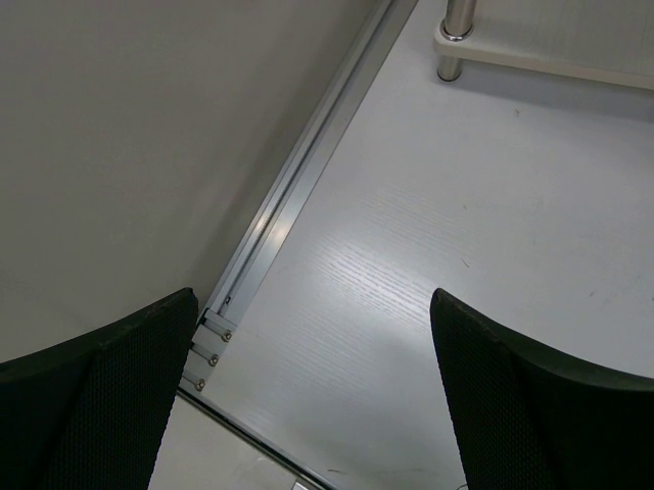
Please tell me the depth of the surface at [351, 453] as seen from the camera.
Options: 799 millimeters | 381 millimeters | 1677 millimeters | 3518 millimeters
381 millimeters

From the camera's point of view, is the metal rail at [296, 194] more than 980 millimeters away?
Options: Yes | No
No

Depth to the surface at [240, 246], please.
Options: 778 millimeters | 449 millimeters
449 millimeters

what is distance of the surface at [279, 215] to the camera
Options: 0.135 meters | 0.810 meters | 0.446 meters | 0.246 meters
0.446 meters

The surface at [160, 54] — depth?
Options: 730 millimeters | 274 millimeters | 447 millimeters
447 millimeters

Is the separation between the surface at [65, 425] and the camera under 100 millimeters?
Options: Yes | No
Yes

